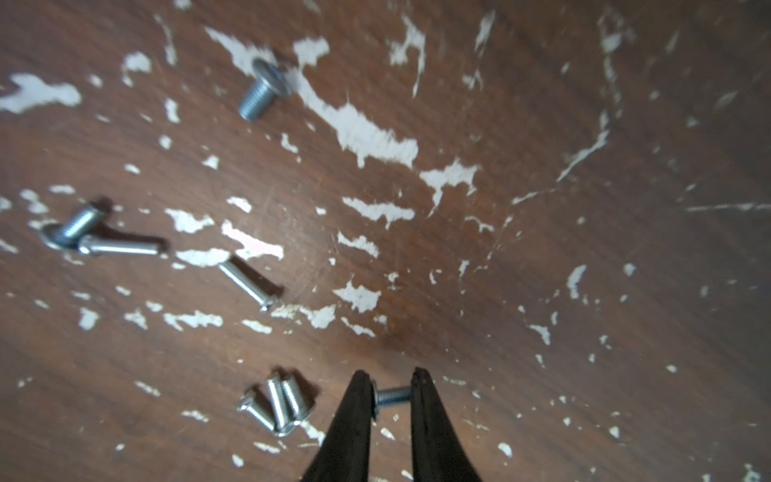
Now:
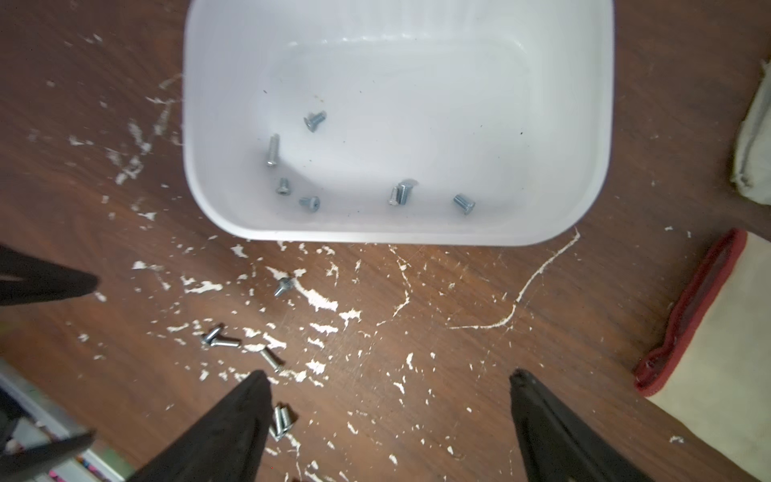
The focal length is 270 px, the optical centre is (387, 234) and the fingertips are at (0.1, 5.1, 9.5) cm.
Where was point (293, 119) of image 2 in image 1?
out of view
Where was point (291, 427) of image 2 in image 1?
[306, 411]
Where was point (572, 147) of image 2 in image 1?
out of view
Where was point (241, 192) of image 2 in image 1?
out of view
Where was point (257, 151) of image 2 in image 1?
out of view
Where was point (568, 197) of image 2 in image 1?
out of view
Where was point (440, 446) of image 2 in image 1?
[597, 426]
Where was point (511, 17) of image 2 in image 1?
out of view
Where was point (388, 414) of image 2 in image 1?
[508, 381]
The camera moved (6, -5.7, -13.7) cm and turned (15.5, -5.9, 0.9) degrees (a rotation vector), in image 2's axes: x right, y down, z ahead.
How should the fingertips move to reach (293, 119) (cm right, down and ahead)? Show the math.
In image 1: out of view, so can't triangulate
Depth by eye ≈ 22.2 cm
Right of the camera ≈ -7.7 cm
Down from the camera ≈ -8.8 cm
Offset = (right, down, depth) − fingertips = (-7.7, -8.8, 22.2) − (0.1, 5.1, 9.5) = (-7.8, -13.9, 12.7) cm
Between the fingers? no
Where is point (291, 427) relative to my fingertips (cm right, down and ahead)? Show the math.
In image 1: (306, 411)
Lens distortion: small
With the camera's turn undone = (306, 411) rotated by (-15.5, 5.9, -0.9) degrees = (323, 535)
Disparity in y = 535 − 427 = 108 px
Pixels from centre = 535 − 234 = 301 px
Depth = (focal length × move down − pixels from centre × move ahead) ÷ disparity = (270 × (-5.7) − 301 × (-13.7)) ÷ 108 = (-1539 − (-4123.7)) ÷ 108 = 2584.7 ÷ 108 = 23.9 cm
Right of the camera ≈ -8.5 cm
Down from the camera ≈ 15.9 cm
Offset = (right, down, depth) − fingertips = (-8.5, 15.9, 23.9) − (0.1, 5.1, 9.5) = (-8.6, 10.8, 14.4) cm
Between the fingers? no
